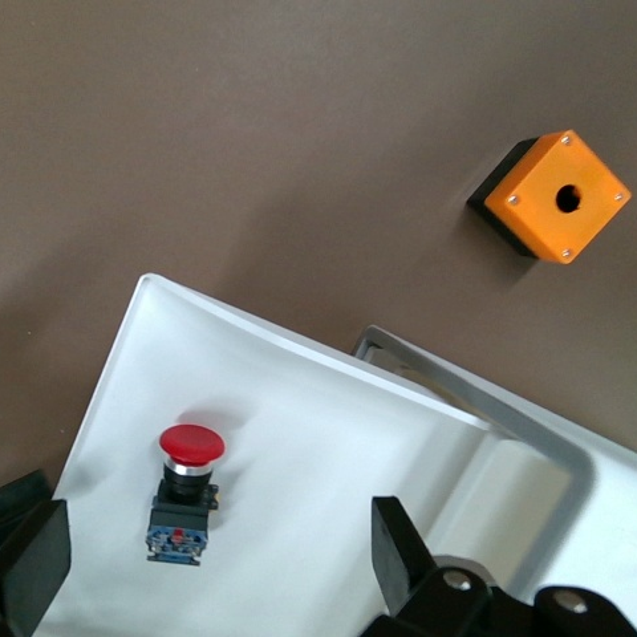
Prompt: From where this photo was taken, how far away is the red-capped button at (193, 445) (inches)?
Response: 11.4 inches.

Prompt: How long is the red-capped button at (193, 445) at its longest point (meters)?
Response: 0.037 meters.

